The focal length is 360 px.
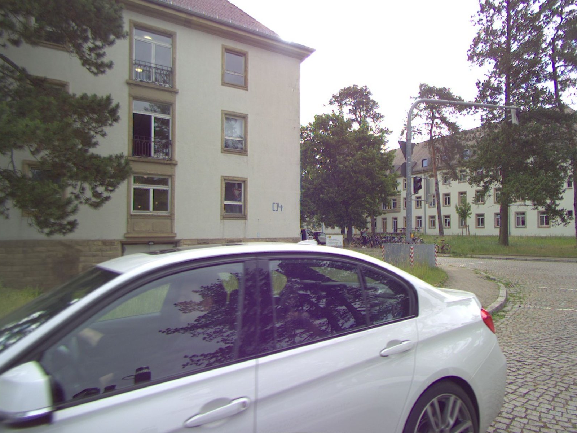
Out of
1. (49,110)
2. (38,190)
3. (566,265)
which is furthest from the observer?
(566,265)

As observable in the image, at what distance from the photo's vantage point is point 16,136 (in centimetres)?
811

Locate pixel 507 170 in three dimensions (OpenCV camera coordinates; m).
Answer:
(14.68, -2.93, 23.16)

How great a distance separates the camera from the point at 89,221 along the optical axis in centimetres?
1631

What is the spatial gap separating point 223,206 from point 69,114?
9373 millimetres

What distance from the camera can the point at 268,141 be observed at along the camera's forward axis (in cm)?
2067

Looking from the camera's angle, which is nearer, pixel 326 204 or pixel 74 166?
pixel 74 166

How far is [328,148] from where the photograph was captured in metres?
35.5

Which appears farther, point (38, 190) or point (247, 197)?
point (247, 197)

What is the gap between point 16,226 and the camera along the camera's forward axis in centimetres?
1510

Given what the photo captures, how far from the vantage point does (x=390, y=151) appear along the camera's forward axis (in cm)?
3443

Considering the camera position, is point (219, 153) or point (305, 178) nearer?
point (219, 153)

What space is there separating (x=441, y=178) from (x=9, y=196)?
59985 mm

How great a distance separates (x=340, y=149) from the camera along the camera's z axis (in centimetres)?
3683

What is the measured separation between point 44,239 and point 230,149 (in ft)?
30.7

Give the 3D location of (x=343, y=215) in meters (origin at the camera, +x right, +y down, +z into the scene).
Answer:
(5.51, -0.08, 35.00)

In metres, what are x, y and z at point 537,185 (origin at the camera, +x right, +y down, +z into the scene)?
(14.65, -1.74, 20.26)

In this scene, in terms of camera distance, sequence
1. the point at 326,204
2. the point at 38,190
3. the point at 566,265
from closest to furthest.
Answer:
the point at 38,190 < the point at 566,265 < the point at 326,204

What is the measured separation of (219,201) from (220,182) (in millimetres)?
1011

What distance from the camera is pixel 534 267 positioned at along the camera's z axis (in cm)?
1374

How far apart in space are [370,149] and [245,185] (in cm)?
1644

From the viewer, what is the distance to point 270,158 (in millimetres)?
20697

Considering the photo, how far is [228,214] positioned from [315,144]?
15757 mm
